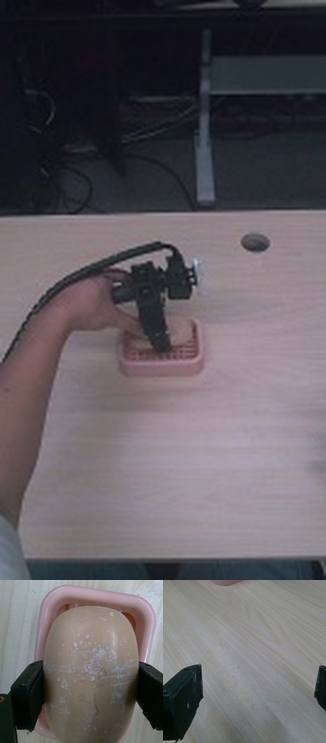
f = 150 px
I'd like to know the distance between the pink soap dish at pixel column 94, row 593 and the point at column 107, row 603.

~1.1 centimeters

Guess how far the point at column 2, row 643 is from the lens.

~13.7 centimeters

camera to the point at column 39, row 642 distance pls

~10.6 centimeters

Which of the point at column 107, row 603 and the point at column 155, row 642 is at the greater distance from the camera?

the point at column 155, row 642

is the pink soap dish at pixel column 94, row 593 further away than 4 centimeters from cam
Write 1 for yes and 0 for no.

1

